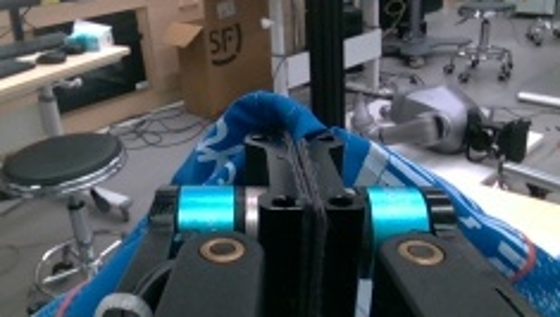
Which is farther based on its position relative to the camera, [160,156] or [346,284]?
[160,156]

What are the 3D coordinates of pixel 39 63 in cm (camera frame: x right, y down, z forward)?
(-76.4, -30.3, 156.7)

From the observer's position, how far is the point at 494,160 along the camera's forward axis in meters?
2.073

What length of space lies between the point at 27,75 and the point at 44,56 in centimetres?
15.6

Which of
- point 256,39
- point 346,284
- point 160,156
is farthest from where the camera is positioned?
point 256,39

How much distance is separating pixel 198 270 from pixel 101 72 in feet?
9.558

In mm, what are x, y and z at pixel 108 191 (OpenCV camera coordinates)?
(-667, 129, 1958)

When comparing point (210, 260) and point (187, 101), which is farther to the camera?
point (187, 101)

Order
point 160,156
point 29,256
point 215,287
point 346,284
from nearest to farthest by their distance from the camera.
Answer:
point 215,287, point 346,284, point 29,256, point 160,156

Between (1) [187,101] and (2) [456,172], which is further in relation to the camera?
(1) [187,101]

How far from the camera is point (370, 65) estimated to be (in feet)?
9.794

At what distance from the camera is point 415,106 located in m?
2.200

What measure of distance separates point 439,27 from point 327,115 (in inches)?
112.95

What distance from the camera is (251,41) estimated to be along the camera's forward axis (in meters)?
2.813

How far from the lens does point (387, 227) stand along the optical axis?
8.9 cm

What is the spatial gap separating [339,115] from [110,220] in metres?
0.928

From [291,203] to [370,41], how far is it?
2.882 metres

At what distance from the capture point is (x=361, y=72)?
3039 millimetres

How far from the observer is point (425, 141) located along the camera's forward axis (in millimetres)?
2127

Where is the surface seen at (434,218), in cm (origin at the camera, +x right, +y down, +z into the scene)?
(2.6, 1.0, 9.1)

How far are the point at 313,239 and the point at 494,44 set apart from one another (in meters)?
4.150

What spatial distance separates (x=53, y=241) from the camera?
5.920ft

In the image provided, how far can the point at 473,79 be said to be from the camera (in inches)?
124.78
